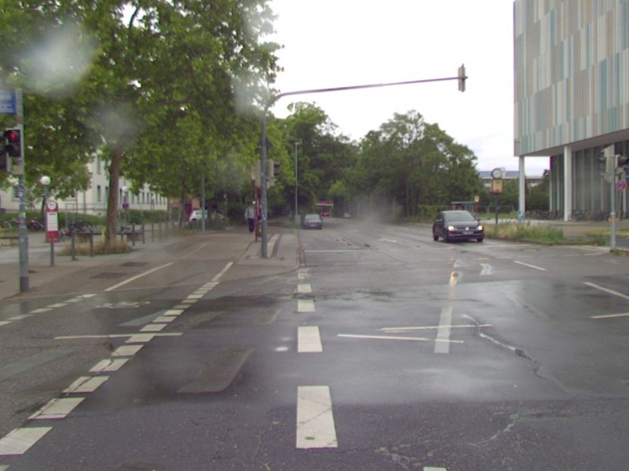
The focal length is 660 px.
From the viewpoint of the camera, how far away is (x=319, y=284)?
1302cm

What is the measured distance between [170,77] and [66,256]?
6403 mm

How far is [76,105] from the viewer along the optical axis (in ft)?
56.0

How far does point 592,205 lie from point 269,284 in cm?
6853

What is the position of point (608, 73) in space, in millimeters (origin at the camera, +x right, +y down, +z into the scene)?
(26769, -14311, 59386)

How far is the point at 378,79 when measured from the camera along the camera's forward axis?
2211 cm

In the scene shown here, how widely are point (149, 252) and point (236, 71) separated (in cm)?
646

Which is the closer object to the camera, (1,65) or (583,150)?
(1,65)

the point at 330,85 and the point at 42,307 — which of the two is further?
the point at 330,85

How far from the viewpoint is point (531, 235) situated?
27577 millimetres

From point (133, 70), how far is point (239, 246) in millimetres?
7838

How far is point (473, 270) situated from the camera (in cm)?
1476

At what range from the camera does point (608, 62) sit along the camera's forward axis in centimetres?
5931

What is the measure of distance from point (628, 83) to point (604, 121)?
16.3 ft

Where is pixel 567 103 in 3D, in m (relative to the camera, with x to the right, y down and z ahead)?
(26.48, -13.40, 68.41)

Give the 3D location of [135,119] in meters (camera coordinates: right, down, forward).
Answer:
(-5.14, -3.25, 19.00)

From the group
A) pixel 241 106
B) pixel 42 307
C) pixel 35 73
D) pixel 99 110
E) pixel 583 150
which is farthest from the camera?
pixel 583 150

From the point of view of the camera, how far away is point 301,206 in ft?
239

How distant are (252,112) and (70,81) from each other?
814cm

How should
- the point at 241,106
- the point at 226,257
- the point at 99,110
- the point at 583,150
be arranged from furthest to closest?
the point at 583,150 > the point at 241,106 > the point at 226,257 > the point at 99,110

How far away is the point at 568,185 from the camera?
7079cm

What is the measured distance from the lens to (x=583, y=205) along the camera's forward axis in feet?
250

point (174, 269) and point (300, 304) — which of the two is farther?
point (174, 269)
